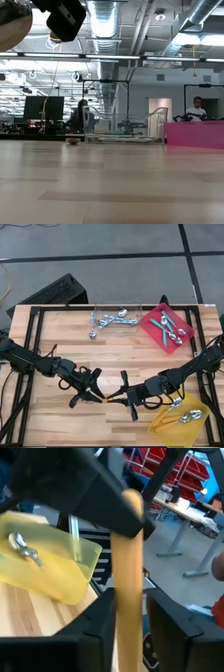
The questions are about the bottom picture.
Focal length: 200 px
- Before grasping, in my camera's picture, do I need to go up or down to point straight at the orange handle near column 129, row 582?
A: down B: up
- B: up
